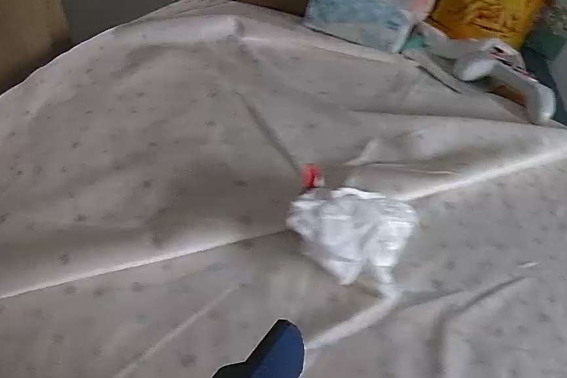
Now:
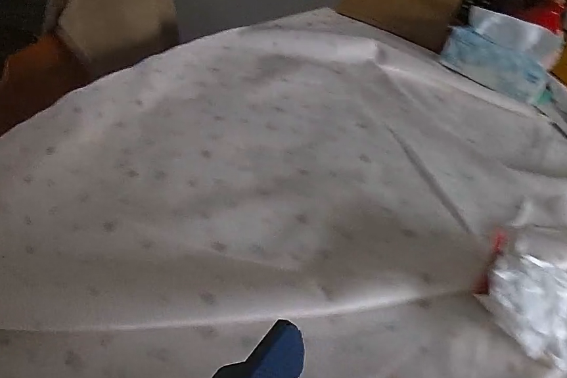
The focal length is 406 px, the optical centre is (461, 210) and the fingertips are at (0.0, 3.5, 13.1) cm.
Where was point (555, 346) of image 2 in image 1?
[372, 272]
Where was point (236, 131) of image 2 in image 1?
[102, 120]
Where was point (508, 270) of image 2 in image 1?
[311, 200]
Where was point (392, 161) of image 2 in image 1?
[236, 122]
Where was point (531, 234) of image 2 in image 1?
[366, 170]
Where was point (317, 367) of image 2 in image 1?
[149, 308]
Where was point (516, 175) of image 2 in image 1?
[361, 117]
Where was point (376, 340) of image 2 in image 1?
[200, 281]
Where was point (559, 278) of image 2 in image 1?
[390, 208]
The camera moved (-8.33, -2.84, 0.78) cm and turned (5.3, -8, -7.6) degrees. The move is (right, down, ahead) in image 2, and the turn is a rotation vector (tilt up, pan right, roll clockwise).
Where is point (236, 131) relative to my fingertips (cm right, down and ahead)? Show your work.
Match in image 1: (102, 120)
Lens distortion: too large to triangulate
Estimated depth: about 26.6 cm
Right of the camera: about -16.8 cm
Down from the camera: about -5.9 cm
From the fingertips = (right, down, depth) - fingertips = (-16.8, -5.9, 26.6) - (0.0, 3.5, 13.1) = (-16.8, -9.4, 13.5) cm
Would closing now pinch that exact spot? no
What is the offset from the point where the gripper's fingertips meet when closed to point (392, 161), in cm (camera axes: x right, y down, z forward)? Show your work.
Match in image 1: (236, 122)
Lens distortion: too large to triangulate
Estimated depth: about 32.4 cm
Right of the camera = (x - centre x) * depth / focal length = (392 - 461) * 32.4 / 406 = -5.5 cm
Down from the camera = (y - centre y) * depth / focal length = (161 - 210) * 32.4 / 406 = -3.9 cm
From the fingertips = (right, down, depth) - fingertips = (-5.5, -3.9, 32.4) - (0.0, 3.5, 13.1) = (-5.5, -7.4, 19.3) cm
Would closing now pinch that exact spot? no
